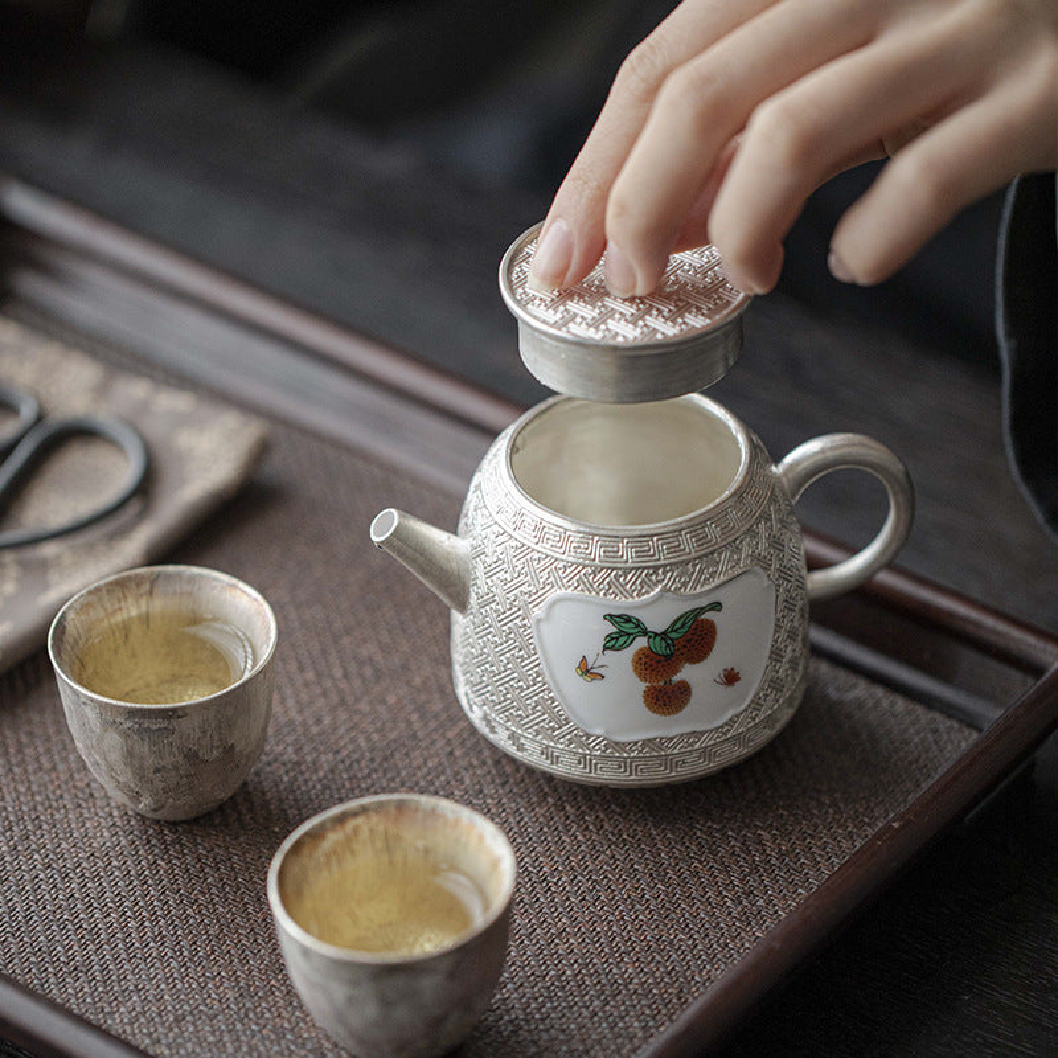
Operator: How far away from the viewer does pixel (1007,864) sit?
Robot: about 50.4 centimeters
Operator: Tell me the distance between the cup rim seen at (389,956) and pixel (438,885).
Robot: about 1.9 centimeters
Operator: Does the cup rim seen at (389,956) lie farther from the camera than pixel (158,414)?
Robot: no
